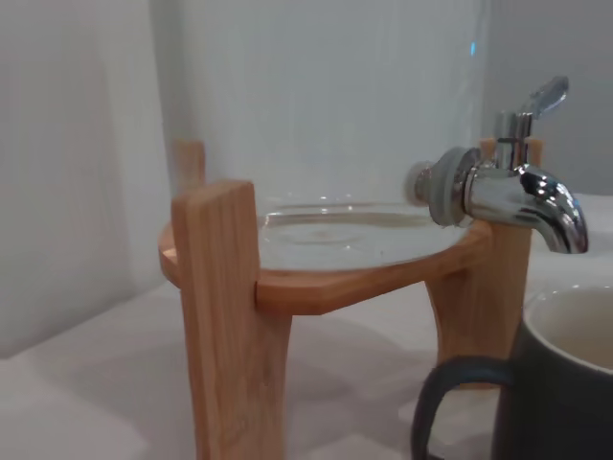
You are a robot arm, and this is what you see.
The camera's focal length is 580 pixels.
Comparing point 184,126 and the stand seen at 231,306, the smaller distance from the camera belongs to the stand seen at 231,306.
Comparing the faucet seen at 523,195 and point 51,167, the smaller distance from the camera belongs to the faucet seen at 523,195.
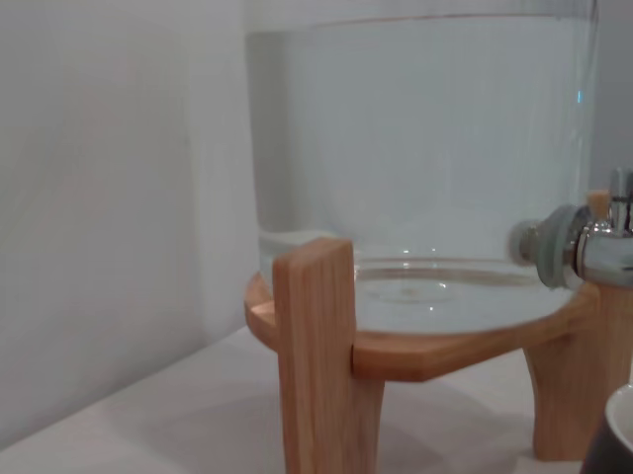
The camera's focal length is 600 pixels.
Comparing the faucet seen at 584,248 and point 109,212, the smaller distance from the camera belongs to the faucet seen at 584,248.
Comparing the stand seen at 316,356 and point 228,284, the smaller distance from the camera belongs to the stand seen at 316,356.
